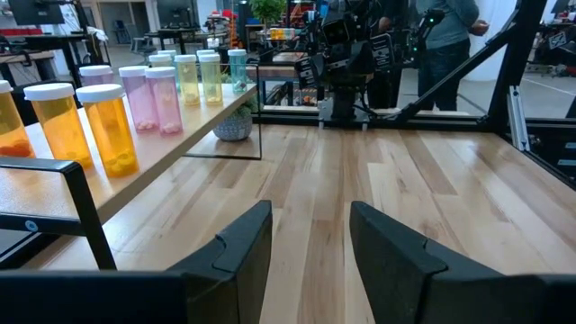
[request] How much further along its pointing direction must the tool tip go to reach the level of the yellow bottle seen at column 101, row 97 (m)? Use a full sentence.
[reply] Depth-wise, along the approach, the yellow bottle seen at column 101, row 97 lies in front of the fingers by 0.088 m.
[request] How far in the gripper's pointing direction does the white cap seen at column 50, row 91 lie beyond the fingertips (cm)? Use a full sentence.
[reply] The along-axis distance from the fingertips to the white cap seen at column 50, row 91 works out to 9.4 cm.
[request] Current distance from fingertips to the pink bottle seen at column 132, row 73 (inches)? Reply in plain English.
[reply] Straight-line range from the fingertips to the pink bottle seen at column 132, row 73: 9.6 in.
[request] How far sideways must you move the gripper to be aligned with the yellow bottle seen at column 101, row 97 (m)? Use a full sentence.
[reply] To line the gripper up with the yellow bottle seen at column 101, row 97, it needs to move 0.129 m left.
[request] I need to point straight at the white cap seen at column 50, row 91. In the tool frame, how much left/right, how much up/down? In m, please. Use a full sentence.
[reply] Aligning the claw with the white cap seen at column 50, row 91 in gripper coordinates takes 0.165 m left and 0.036 m up.
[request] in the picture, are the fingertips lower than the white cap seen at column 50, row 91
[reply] Yes.
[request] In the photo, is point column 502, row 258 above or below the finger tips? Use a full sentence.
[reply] Point column 502, row 258 appears below the finger tips in the photo.
